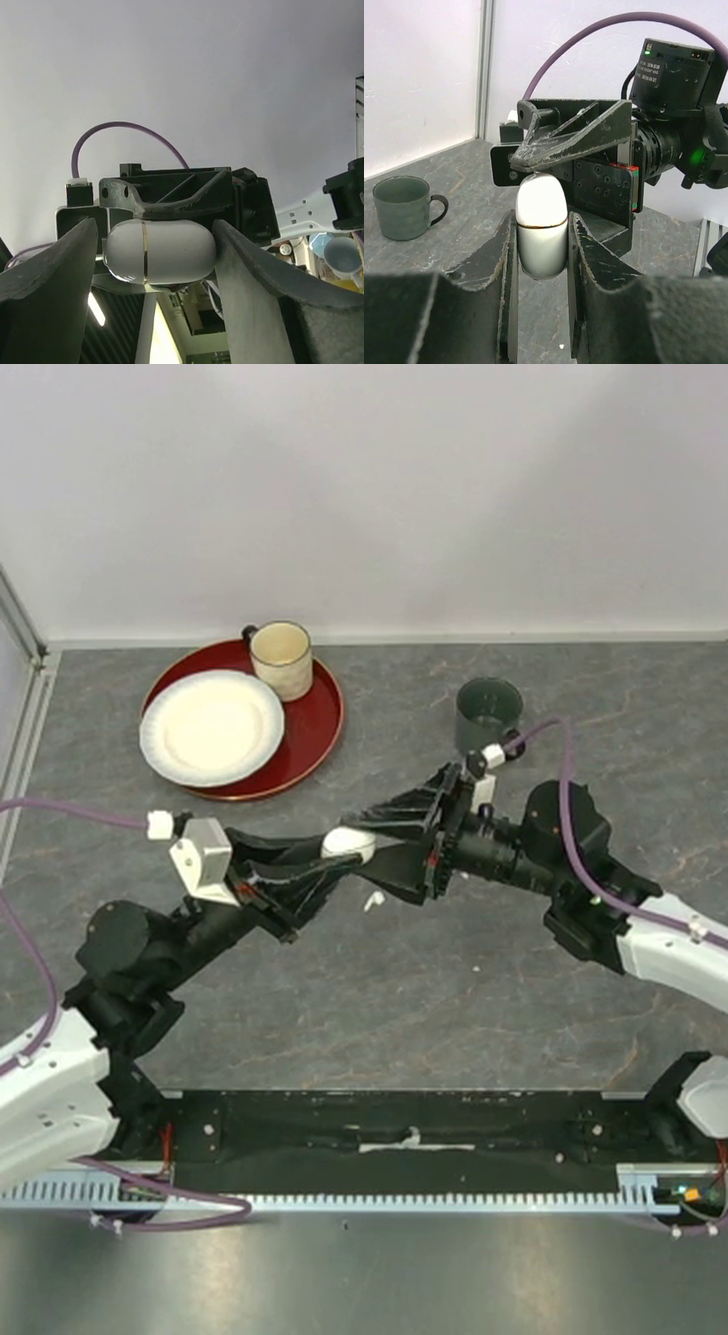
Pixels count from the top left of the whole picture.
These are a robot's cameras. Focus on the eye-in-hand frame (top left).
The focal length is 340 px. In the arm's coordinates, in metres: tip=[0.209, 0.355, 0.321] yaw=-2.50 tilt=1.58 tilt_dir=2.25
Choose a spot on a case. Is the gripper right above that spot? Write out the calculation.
Case: pixel (162, 250)
Going straight down, the gripper lands at: (156, 220)
Gap right in the image ~ -0.012 m
Gap up in the image ~ 0.020 m, after correcting for the viewing angle (in raw pixels, the point is below the landing spot)
Image right, in the arm's axes = (cos(yaw), sin(yaw)) = (cos(-2.50), sin(-2.50)) = (-0.801, -0.598)
Image up, in the arm's axes = (-sin(yaw), cos(yaw)) = (0.598, -0.801)
Move = gap right * image right + gap up * image up = -0.012 * (-0.801, -0.598) + 0.020 * (0.598, -0.801) = (0.022, -0.009) m
New position = tip + move = (0.209, 0.355) + (0.022, -0.009) = (0.231, 0.346) m
Distance to move = sqrt(0.022**2 + (-0.009)**2) = 0.024 m
Lined up (within 0.02 m)? 0.024 >= 0.02, so no
